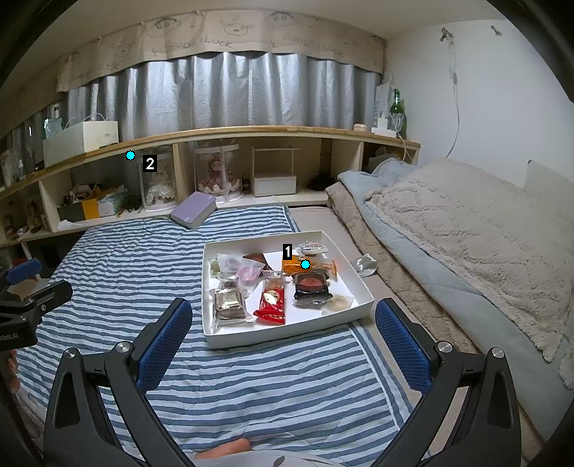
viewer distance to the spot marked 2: 31 inches
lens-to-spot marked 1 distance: 19 inches
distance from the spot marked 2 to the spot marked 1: 36 inches
